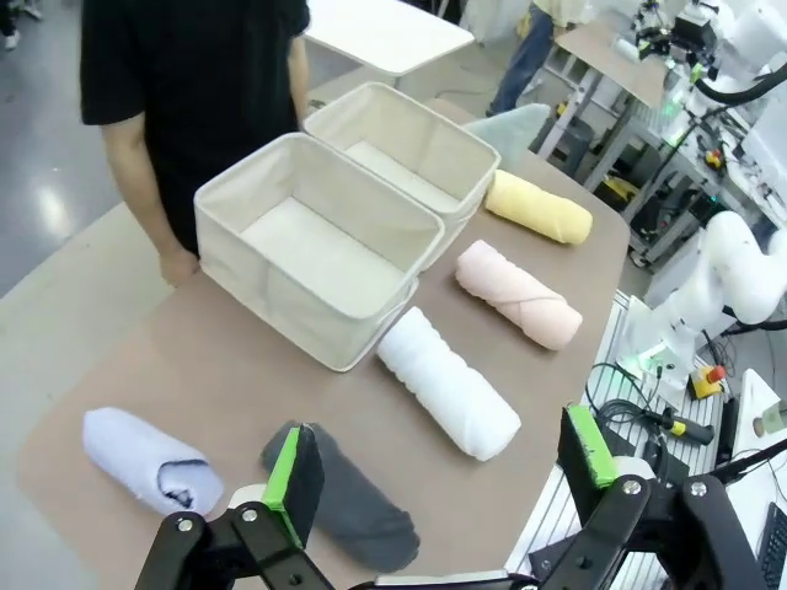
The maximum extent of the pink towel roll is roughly 22 cm.
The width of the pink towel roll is 8 cm.
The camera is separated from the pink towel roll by 67 cm.
